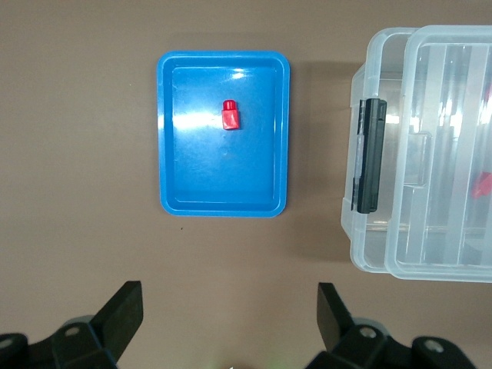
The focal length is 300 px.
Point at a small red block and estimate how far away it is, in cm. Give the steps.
Position in the image: (229, 116)
Endpoints: (229, 100), (231, 129)
Apparent size = sqrt((231 - 229)**2 + (129 - 100)**2) = 29 px
Physical size ~ 5.8 cm
Distance from the camera = focal length * physical size / apparent size = 300 * 5.8 / 29 = 60.0 cm
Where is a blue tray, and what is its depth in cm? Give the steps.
Position in the image: (223, 177)
Endpoints: (223, 51), (223, 216)
Apparent size = 216 - 51 = 165 px
Physical size ~ 33.1 cm
Distance from the camera = focal length * physical size / apparent size = 300 * 33.1 / 165 = 60.2 cm
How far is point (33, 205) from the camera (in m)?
0.664
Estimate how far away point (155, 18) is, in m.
0.600
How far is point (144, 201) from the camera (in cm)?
65.7
